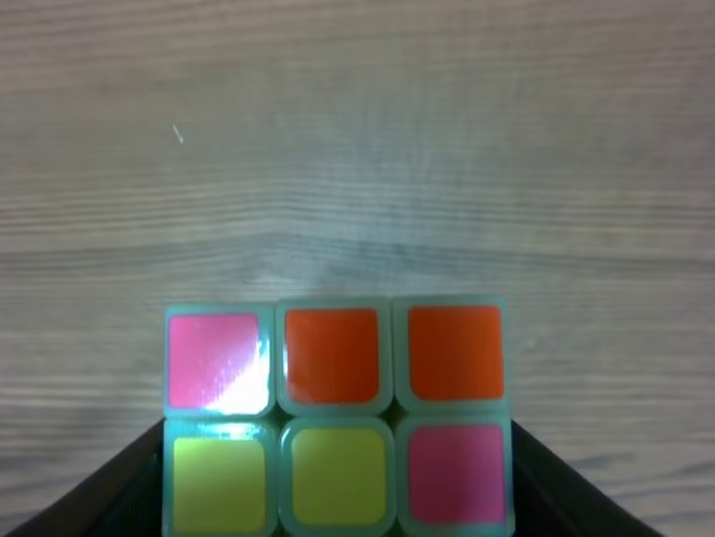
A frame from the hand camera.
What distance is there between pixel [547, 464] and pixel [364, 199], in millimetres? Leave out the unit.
168
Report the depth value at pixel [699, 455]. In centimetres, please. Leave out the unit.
21.7
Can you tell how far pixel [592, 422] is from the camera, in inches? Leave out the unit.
8.5
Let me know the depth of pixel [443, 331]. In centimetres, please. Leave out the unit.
7.7
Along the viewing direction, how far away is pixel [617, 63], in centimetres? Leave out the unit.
23.9
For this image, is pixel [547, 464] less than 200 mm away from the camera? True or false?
True.
